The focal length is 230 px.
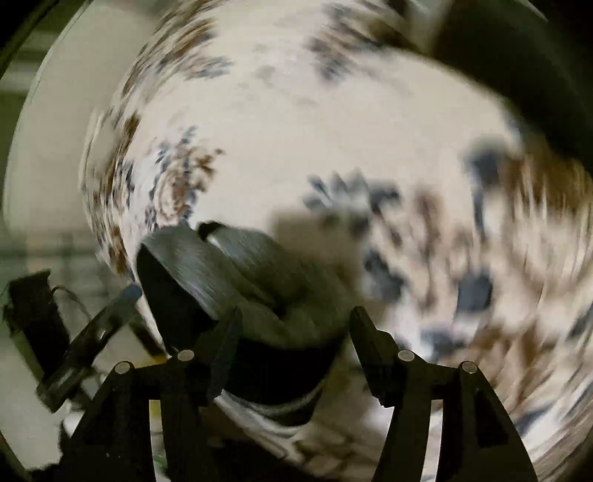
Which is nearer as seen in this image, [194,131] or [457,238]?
[457,238]

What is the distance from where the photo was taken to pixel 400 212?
0.615ft

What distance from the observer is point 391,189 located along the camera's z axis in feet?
0.620

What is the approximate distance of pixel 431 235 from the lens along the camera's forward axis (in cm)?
17.6

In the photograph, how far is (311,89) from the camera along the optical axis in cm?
21.1

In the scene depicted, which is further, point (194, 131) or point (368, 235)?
point (194, 131)

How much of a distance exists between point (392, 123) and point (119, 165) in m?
0.610

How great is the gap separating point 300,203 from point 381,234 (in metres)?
0.086

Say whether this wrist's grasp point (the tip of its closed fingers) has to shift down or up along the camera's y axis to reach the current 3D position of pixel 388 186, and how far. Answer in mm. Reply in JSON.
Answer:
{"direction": "up", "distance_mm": 95}

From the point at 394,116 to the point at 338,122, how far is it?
2.25 inches

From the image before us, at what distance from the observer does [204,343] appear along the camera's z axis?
3.30 inches

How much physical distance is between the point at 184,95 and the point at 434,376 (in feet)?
1.575

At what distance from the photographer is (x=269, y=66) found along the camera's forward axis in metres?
0.232

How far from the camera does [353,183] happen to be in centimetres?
20.4

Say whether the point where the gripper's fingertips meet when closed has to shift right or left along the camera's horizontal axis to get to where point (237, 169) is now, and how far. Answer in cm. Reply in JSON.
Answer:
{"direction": "left", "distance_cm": 7.2}

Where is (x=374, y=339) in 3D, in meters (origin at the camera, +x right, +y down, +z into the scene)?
(0.033, 0.037, 0.087)

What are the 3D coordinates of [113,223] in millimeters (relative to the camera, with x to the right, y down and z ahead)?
(-487, -72, 466)

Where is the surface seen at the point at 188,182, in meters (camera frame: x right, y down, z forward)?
(-0.159, -0.101, 0.301)

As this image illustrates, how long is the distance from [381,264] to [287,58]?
27.7 centimetres

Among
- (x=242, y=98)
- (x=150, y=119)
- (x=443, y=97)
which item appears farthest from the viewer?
(x=150, y=119)

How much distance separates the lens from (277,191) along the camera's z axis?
23.9 cm

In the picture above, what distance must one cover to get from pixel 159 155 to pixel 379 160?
36.6 cm

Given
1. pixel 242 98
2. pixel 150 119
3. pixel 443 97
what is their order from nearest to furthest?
1. pixel 443 97
2. pixel 242 98
3. pixel 150 119

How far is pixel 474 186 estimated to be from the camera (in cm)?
15.2

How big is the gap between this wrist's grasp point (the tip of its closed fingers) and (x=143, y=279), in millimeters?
116

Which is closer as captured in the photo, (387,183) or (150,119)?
(387,183)

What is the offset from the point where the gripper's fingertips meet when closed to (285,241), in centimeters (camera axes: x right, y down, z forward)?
(-1.1, -4.6, 10.7)
